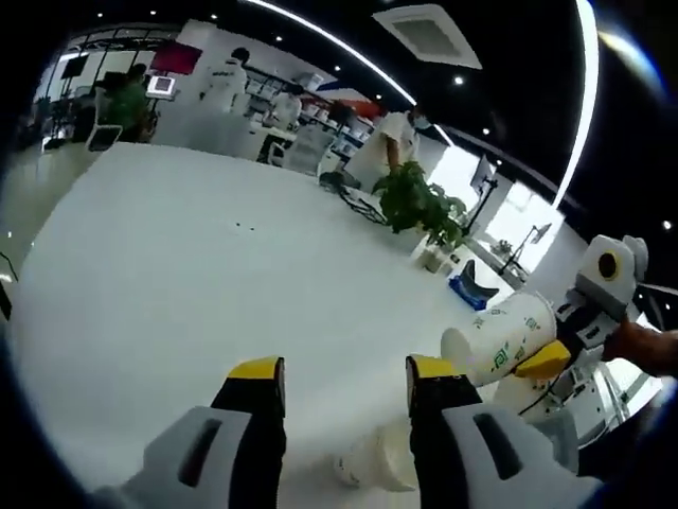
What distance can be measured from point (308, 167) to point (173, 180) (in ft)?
6.501

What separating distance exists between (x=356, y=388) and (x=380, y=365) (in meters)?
0.069

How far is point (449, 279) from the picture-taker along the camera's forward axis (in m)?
0.766

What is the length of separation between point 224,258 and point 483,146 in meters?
5.786

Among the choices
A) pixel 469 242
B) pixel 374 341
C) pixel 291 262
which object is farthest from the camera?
pixel 469 242

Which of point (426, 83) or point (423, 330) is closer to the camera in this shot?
point (423, 330)

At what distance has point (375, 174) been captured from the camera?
5.106ft

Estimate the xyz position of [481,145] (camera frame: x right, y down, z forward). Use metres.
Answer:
(3.278, -2.597, 4.165)

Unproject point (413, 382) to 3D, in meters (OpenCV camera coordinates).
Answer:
(0.028, 0.052, 0.078)

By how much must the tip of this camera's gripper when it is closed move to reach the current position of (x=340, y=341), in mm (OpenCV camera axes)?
(-3, 84, 205)

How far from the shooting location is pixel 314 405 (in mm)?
221

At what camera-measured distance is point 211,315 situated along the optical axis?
0.836 ft

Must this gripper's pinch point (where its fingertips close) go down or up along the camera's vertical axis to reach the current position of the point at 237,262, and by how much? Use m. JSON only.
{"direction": "up", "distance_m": 0.037}

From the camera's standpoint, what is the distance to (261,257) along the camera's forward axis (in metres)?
0.409

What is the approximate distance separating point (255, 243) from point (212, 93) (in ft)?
6.498

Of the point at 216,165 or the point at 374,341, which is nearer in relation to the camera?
the point at 374,341

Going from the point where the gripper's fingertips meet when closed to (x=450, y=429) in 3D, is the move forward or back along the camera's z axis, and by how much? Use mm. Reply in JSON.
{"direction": "back", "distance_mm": 80}

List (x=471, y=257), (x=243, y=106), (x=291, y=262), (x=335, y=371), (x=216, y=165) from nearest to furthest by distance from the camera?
(x=335, y=371), (x=291, y=262), (x=216, y=165), (x=471, y=257), (x=243, y=106)

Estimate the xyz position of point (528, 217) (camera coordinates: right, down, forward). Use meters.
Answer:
(4.311, -0.861, 3.900)

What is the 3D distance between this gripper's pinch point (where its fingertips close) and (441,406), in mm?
75

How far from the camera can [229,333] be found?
0.249 metres

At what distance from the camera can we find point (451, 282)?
756mm

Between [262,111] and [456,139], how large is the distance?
190.89 inches

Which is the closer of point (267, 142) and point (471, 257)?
point (471, 257)

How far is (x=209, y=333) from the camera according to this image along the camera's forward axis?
0.761ft

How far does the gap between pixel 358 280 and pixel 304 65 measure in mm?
5275

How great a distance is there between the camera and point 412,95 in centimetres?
378.6
